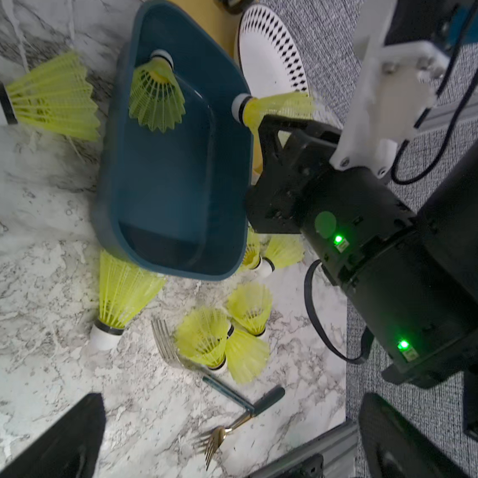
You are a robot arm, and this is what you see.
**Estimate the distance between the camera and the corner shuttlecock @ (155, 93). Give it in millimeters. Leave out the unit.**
301

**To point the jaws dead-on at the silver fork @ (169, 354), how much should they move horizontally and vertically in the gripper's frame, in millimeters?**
left by 64, down by 157

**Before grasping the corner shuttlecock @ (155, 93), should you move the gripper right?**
no

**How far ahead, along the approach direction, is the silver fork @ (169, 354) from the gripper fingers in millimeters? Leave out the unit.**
170

